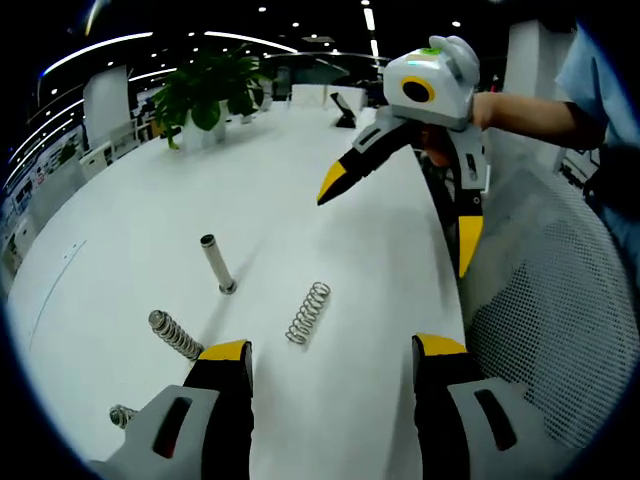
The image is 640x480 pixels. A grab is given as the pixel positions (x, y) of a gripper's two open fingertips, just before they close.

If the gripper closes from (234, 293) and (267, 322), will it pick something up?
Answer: No

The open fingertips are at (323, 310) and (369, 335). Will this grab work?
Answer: No

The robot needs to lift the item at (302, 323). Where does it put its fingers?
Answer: [[288, 305], [330, 323]]

